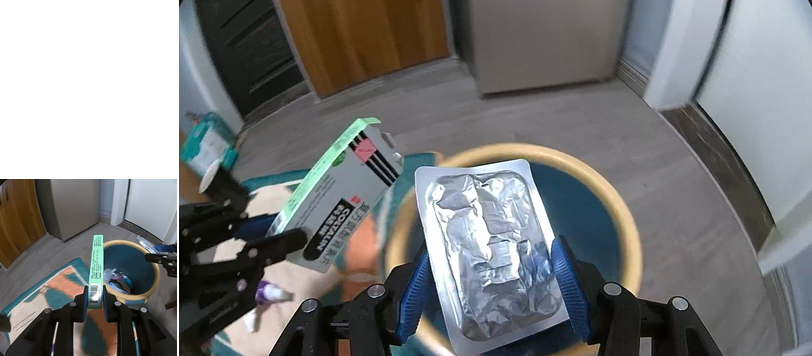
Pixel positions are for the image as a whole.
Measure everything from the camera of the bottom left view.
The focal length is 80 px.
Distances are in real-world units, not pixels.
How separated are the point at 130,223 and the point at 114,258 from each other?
1.040 metres

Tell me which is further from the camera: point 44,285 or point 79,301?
point 44,285

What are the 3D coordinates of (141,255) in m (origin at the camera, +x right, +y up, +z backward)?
(0.235, 0.053, -0.319)

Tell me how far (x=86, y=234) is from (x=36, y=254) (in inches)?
21.95

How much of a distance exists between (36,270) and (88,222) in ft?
2.362

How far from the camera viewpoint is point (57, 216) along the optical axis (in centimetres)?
53.9

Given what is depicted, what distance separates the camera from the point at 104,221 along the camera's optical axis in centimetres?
100.7

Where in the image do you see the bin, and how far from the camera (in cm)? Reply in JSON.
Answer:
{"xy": [155, 266], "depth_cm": 25.0}

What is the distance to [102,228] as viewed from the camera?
2.991 feet

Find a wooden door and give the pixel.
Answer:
(10, 223)

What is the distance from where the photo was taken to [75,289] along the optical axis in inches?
9.96

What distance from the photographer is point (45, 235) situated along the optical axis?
31.14 inches

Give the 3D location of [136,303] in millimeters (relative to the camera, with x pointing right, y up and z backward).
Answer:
(132, -100, -189)

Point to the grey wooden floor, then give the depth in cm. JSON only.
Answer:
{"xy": [55, 249], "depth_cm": 73.3}

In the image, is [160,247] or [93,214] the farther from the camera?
[93,214]

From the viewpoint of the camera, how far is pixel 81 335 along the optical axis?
173 mm

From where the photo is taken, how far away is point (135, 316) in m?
0.058

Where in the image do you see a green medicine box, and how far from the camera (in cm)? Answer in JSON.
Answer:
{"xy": [96, 267], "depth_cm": 12.2}

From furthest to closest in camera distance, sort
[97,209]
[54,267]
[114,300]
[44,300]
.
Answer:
[97,209], [54,267], [44,300], [114,300]

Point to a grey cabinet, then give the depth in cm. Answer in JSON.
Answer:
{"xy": [75, 206], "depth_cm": 59.4}

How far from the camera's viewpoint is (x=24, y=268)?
625 millimetres

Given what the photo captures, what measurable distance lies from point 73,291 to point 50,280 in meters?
0.096
